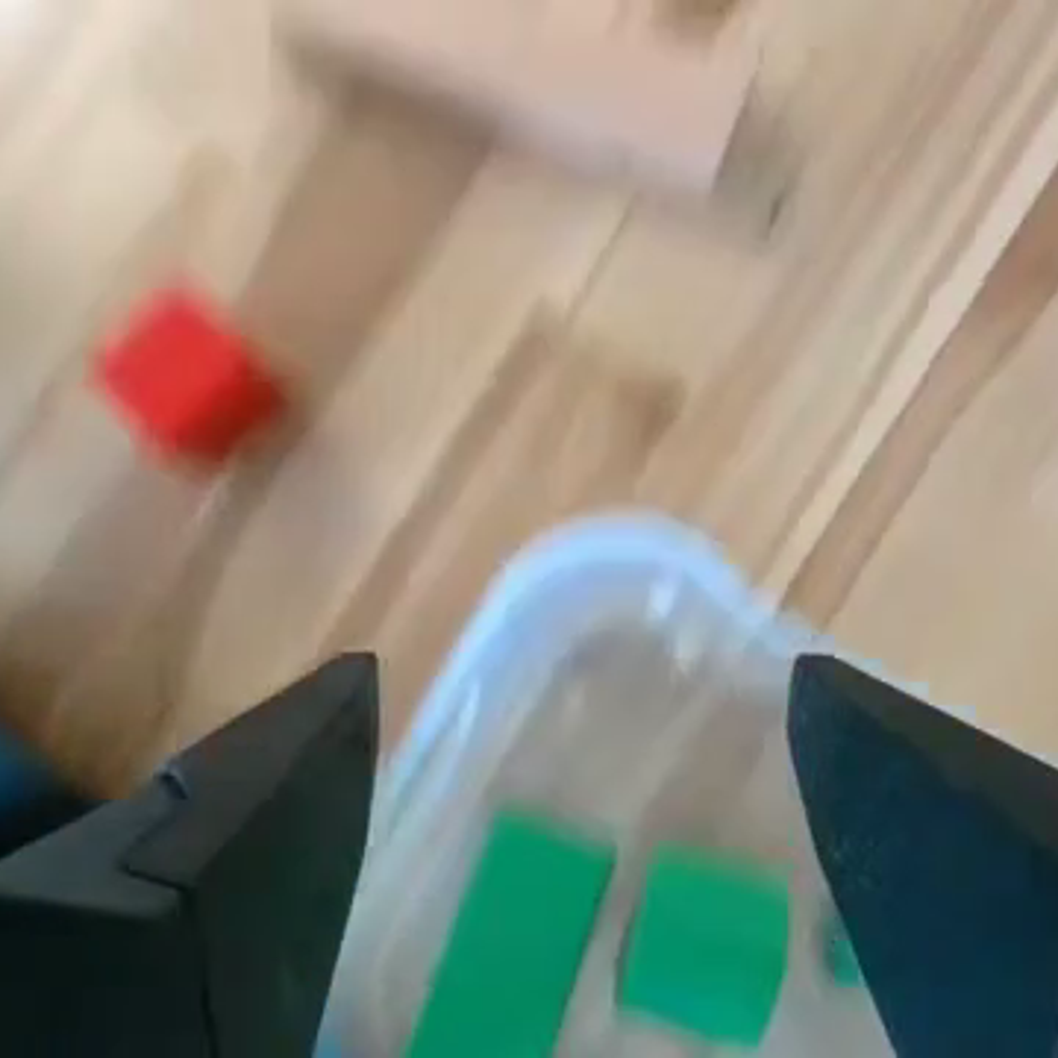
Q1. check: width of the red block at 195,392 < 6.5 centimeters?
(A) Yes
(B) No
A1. (A) Yes

